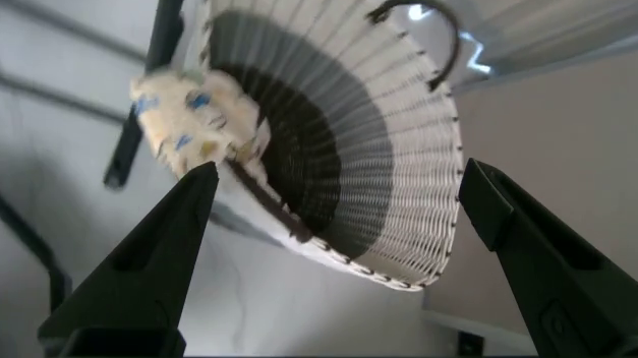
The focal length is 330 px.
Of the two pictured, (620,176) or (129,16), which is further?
(620,176)

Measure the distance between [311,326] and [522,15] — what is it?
126.9cm

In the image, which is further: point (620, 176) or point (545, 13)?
point (545, 13)

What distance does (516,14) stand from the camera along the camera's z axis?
118.1cm

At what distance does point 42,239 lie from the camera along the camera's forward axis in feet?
1.906

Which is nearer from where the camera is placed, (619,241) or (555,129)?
(619,241)

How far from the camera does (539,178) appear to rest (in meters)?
0.924

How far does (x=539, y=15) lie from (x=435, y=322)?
1.132 metres

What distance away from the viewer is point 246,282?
0.767m

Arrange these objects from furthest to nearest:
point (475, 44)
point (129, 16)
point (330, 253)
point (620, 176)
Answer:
point (475, 44) → point (620, 176) → point (129, 16) → point (330, 253)

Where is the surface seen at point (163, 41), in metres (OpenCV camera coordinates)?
(-0.221, -0.196, 0.462)

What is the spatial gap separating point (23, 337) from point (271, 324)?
46.7cm

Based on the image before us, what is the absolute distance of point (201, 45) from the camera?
33.1 centimetres

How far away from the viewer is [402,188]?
59.9 cm

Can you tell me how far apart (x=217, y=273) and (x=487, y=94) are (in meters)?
1.016

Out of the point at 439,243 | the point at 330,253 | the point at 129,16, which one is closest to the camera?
the point at 330,253

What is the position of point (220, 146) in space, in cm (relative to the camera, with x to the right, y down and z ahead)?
(-8.0, -2.6, 26.5)

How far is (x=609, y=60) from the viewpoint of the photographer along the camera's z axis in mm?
874

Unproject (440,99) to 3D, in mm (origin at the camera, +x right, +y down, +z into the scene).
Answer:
(184, -122, 505)

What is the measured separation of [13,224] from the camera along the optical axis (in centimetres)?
56.4

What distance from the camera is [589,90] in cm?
89.1

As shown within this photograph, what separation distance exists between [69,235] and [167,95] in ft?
1.743

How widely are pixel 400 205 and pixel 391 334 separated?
0.594m
